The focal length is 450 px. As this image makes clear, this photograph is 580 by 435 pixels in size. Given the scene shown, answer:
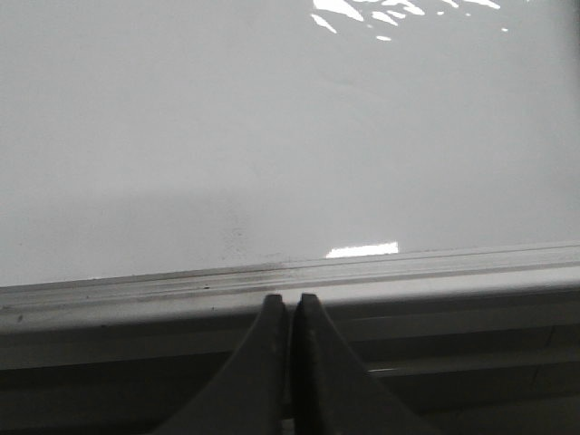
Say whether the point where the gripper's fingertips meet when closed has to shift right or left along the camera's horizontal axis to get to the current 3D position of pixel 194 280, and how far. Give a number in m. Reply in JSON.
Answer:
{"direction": "left", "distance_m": 0.039}

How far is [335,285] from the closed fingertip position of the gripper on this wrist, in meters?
0.068

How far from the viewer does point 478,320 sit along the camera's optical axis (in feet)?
0.586

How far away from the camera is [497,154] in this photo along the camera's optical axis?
7.31 inches

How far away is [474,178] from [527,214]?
2.6 centimetres

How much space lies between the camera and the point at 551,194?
0.184m

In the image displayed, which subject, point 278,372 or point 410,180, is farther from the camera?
point 410,180

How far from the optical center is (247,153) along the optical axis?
7.37 inches

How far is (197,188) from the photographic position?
186mm

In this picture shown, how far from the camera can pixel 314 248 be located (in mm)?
184

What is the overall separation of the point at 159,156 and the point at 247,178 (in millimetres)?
38

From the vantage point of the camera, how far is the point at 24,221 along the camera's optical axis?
0.185 m

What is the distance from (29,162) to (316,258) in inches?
4.95

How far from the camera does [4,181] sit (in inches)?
7.36

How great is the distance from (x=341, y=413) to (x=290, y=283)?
11.8 centimetres

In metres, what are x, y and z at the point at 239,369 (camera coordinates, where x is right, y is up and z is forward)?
(-0.009, -0.029, 0.078)

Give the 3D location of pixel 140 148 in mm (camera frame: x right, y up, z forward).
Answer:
(-63, 21, 188)

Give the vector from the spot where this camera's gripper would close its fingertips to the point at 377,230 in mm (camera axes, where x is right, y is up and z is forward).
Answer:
(36, 20, 67)

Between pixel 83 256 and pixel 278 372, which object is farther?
pixel 83 256

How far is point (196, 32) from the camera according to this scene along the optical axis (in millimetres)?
192

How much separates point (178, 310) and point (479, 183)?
0.133 meters

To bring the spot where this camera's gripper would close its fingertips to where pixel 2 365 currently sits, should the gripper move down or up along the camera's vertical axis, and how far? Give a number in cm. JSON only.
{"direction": "down", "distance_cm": 3.3}

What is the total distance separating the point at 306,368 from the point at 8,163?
0.166 meters

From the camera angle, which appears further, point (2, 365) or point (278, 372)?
point (2, 365)

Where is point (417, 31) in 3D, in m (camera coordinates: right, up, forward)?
(0.054, 0.071, 0.191)
